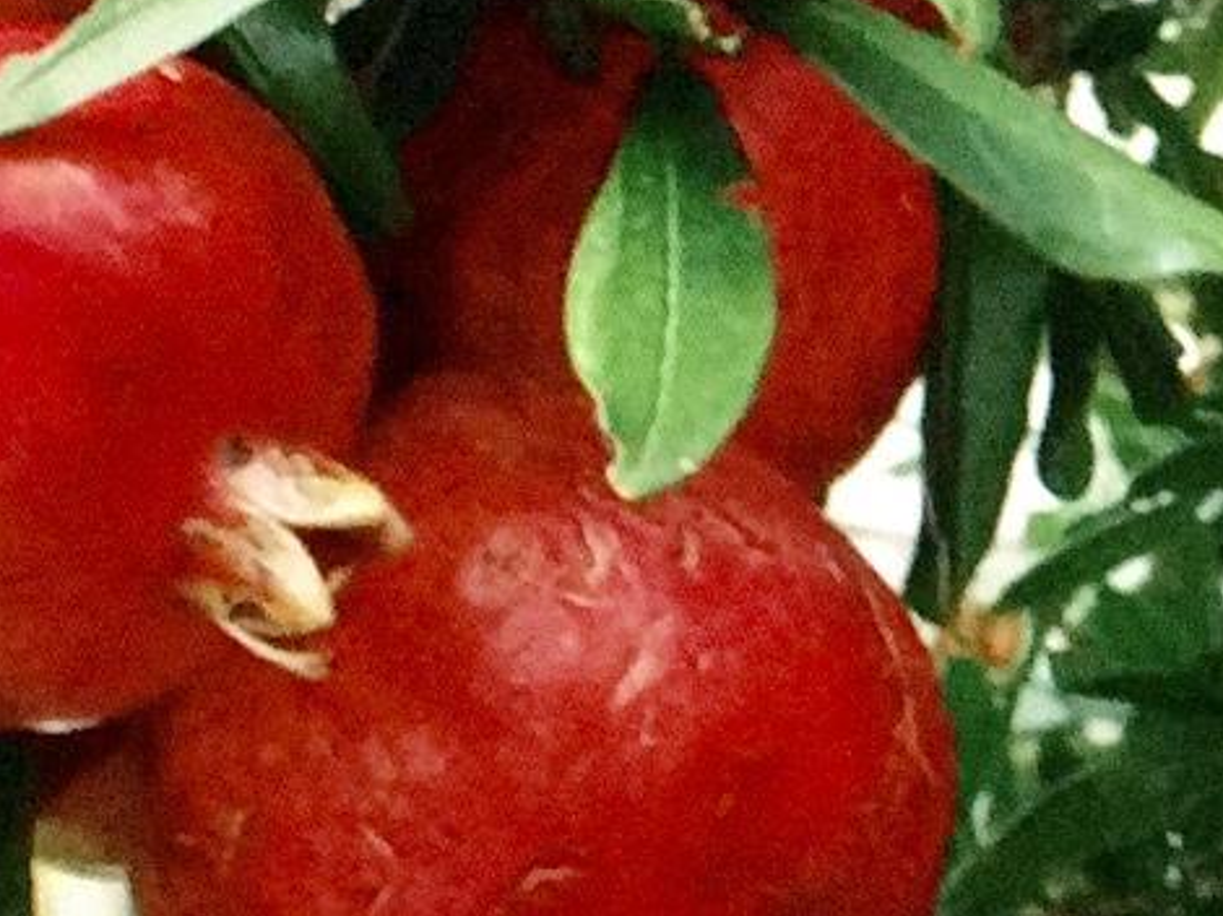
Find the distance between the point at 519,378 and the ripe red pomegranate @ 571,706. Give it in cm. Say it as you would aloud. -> five centimetres
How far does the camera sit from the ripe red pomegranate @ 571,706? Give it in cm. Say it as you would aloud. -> fifty centimetres
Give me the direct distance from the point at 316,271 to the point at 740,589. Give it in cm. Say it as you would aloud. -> six centimetres
